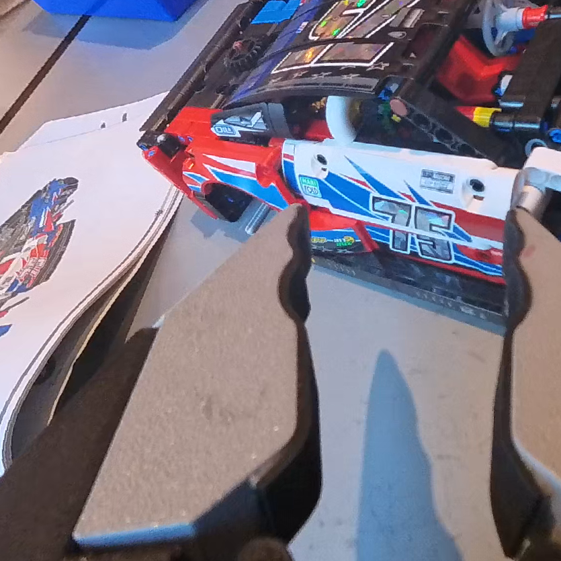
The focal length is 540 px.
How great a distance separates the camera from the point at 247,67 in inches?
9.76

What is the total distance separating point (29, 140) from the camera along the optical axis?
18.17 inches

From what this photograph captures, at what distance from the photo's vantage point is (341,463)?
0.181 meters

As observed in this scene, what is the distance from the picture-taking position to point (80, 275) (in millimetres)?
304

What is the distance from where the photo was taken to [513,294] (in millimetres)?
99

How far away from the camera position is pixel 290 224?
123mm

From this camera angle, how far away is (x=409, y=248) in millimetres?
175

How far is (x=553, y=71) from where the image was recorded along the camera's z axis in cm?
14.5
